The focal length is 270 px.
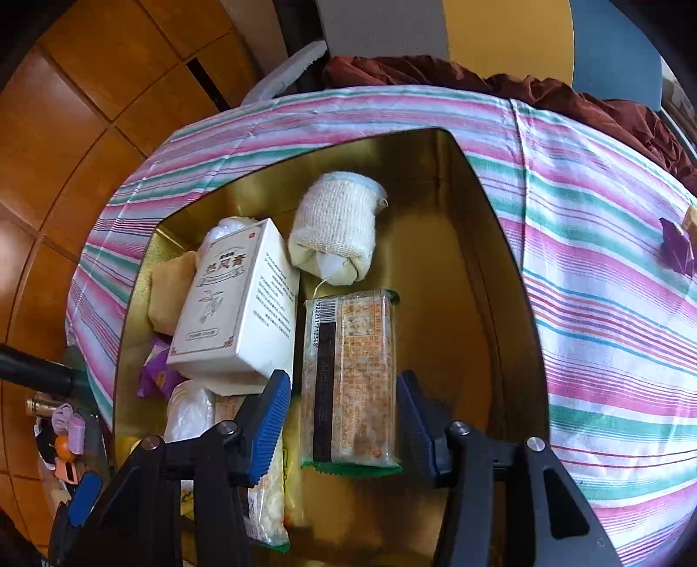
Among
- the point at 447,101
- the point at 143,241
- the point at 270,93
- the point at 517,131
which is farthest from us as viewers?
the point at 270,93

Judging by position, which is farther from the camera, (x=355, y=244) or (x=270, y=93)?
(x=270, y=93)

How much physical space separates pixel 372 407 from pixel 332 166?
0.164 metres

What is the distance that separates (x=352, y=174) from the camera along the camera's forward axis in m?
0.167

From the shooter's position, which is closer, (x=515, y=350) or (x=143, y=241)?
(x=515, y=350)

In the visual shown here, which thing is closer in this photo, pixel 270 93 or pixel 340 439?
pixel 340 439

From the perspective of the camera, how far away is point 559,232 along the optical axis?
148 millimetres

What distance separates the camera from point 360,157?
0.172 metres

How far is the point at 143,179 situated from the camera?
16.79 inches

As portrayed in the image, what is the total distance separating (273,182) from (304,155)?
3.5 cm

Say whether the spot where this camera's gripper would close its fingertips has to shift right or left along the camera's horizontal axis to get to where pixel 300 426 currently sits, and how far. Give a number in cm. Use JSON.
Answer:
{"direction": "left", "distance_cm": 2.4}

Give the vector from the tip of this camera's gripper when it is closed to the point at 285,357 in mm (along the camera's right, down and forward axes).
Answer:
(-31, -9, 8)

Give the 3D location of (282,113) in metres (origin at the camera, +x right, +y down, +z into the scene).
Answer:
(-0.088, -0.278, 0.311)

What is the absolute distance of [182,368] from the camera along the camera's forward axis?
0.390 ft

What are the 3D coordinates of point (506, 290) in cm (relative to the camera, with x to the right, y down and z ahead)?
(7.9, -0.7, 11.2)

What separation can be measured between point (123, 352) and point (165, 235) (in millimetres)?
122

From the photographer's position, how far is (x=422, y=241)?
6.89 inches

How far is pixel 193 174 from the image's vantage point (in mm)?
328

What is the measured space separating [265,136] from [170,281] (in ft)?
0.765

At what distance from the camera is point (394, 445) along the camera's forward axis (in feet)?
0.385

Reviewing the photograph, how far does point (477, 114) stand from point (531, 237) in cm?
16.9

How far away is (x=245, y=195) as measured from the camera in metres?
0.201

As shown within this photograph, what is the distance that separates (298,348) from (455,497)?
0.126 metres

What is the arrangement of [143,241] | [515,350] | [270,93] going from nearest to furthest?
[515,350]
[143,241]
[270,93]

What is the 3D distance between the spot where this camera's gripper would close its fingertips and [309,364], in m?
0.025

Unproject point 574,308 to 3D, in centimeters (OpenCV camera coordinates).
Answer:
(15.3, 0.2, 12.9)

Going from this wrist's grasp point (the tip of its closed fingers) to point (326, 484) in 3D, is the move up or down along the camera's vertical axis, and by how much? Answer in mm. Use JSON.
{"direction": "down", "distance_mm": 72}
